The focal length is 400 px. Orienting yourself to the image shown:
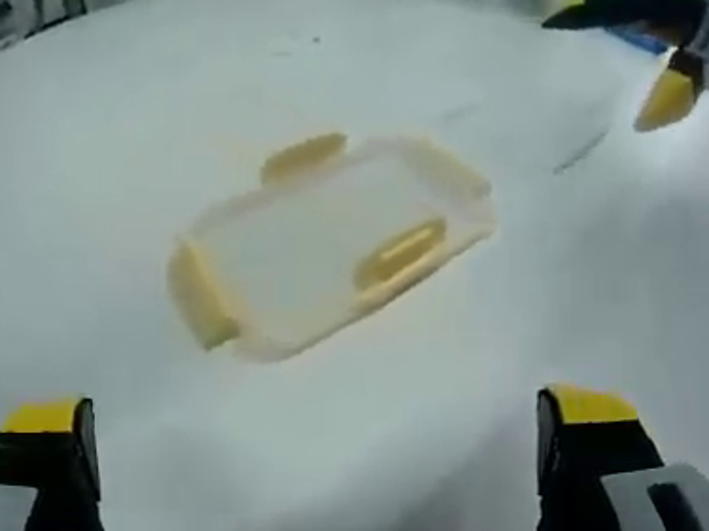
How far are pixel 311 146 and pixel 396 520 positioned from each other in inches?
8.30

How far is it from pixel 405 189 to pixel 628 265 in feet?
0.559

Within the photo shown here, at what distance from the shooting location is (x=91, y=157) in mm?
277

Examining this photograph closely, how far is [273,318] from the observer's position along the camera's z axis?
0.201m

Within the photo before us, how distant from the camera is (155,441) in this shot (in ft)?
0.507

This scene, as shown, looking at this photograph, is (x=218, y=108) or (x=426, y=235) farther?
(x=218, y=108)

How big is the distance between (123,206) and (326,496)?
0.733 ft

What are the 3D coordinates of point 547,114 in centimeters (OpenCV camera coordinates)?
(19.9, -14.5, 35.1)

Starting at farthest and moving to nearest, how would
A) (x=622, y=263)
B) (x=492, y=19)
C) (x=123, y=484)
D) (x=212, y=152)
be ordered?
(x=492, y=19)
(x=212, y=152)
(x=622, y=263)
(x=123, y=484)

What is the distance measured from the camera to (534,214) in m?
0.258

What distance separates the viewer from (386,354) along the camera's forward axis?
192 mm

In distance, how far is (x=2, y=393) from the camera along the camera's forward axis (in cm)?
14.9

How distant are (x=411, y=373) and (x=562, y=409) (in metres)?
0.096

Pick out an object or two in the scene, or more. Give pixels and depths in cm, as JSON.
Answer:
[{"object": "container", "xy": [329, 242], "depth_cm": 23.4}]

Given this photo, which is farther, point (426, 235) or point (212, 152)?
point (212, 152)

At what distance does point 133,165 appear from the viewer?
0.273 m

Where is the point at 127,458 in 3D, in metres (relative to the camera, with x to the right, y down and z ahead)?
(-0.100, 0.093, 0.147)

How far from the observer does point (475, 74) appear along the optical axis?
39.7 centimetres
